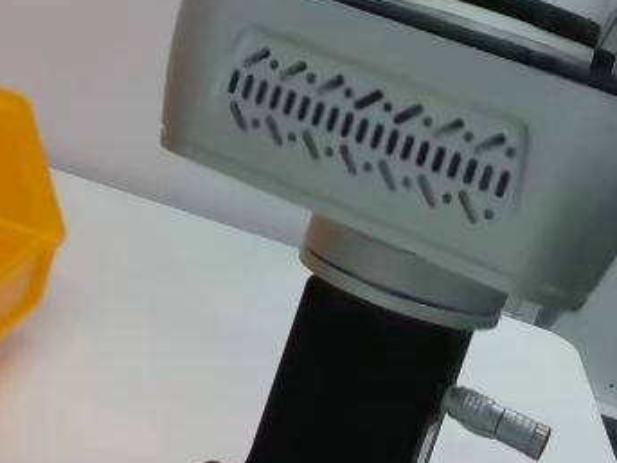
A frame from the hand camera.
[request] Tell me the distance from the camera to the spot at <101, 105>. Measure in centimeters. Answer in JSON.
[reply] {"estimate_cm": 84.6}
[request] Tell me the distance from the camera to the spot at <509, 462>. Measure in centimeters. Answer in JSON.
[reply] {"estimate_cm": 60.1}
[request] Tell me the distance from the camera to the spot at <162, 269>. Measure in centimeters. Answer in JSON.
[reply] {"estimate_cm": 71.4}
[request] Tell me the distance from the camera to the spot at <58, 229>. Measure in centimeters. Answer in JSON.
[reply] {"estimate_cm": 54.2}
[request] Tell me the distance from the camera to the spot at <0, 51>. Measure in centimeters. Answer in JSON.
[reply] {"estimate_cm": 84.0}
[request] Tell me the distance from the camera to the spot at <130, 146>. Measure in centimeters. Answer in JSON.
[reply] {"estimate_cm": 85.4}
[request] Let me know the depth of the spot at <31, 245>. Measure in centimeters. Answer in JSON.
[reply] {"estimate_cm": 52.4}
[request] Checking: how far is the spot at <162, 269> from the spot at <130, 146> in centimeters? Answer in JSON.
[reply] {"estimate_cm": 17.2}
